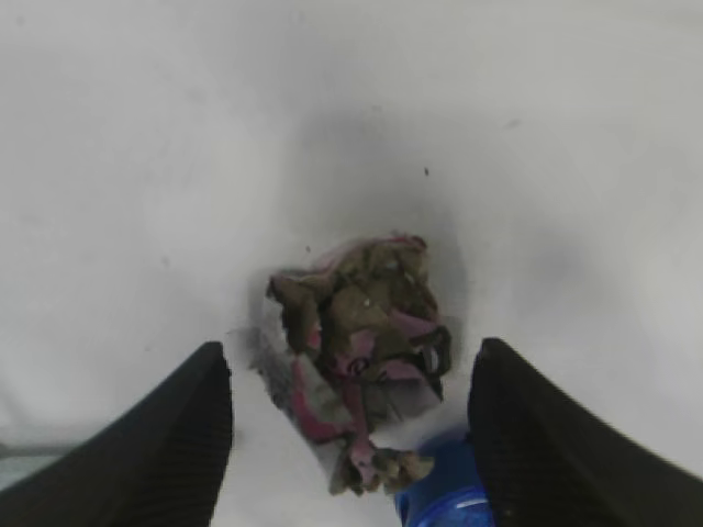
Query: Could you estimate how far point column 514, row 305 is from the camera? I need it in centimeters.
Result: approximately 12.7 centimeters
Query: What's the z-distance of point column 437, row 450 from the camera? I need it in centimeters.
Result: approximately 13.6 centimeters
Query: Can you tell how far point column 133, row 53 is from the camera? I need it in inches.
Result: approximately 4.1 inches
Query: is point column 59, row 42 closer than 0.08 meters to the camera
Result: no
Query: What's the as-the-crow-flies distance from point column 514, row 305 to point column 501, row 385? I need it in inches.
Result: approximately 1.3 inches
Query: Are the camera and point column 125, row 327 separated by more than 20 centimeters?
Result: no
